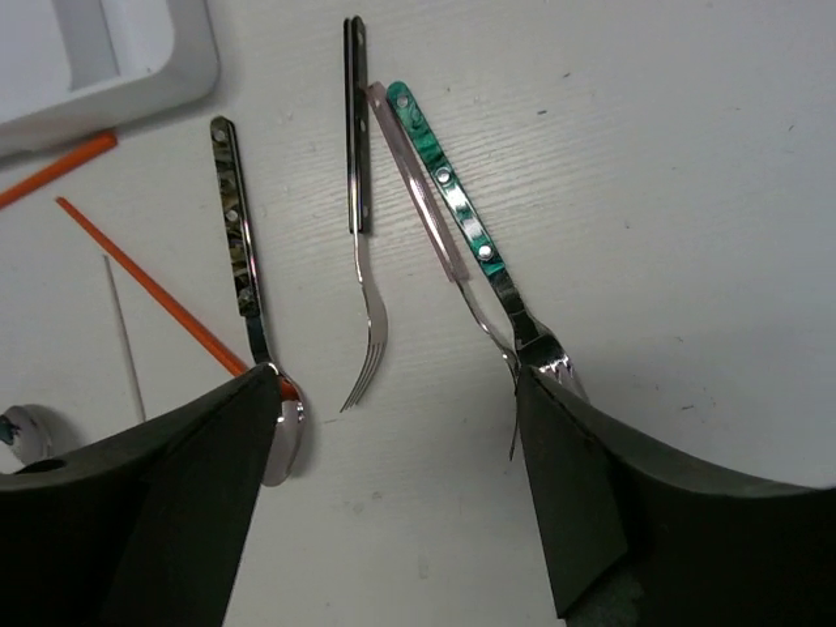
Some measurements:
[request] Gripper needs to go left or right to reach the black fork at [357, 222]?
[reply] Left!
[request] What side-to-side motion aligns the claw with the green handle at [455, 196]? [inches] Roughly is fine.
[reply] Estimate: 1 in to the right.
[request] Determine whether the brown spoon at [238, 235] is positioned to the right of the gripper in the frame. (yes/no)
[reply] No.
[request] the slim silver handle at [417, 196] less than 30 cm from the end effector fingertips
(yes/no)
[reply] Yes.
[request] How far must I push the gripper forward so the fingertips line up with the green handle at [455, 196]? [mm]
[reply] Roughly 143 mm.
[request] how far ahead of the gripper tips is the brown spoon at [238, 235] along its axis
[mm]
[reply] Approximately 140 mm.
